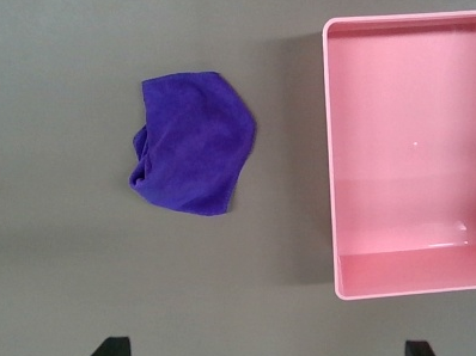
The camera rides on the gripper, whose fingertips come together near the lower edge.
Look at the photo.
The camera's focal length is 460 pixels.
Prompt: How much more must the gripper move forward for its fingers to be level with the purple cloth at 195,140 (m)?
Response: 0.417 m

Prompt: In the eye-in-hand camera, how far vertically is the purple cloth at 195,140 from the gripper's approach line (m)?
Response: 0.062 m up

Prompt: how far left-right is the purple cloth at 195,140 relative to the hand
Answer in m.
Response: 0.117 m left

